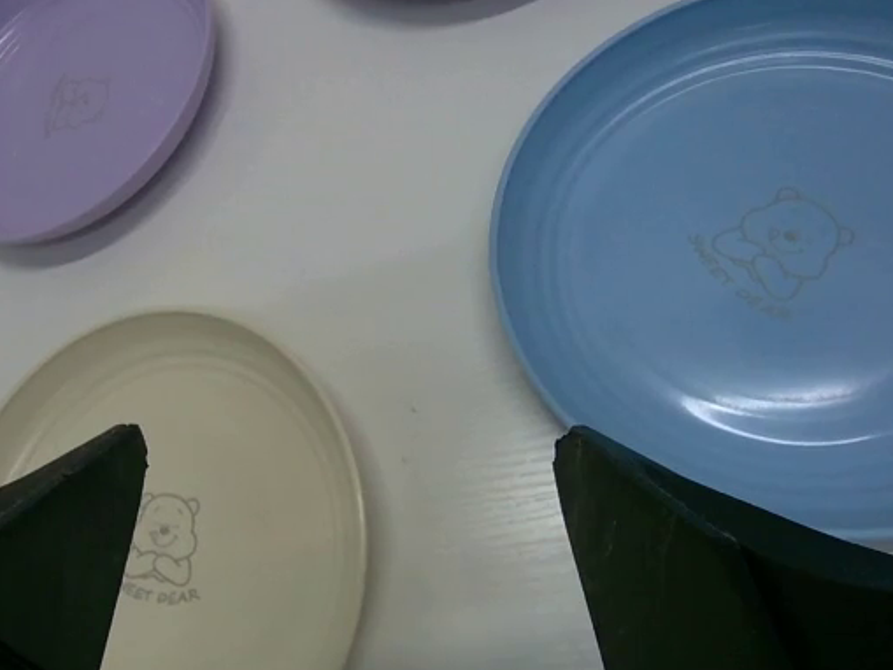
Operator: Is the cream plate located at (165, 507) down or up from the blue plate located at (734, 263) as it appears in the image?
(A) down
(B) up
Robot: (A) down
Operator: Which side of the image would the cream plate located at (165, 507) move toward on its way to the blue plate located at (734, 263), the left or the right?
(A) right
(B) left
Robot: (A) right
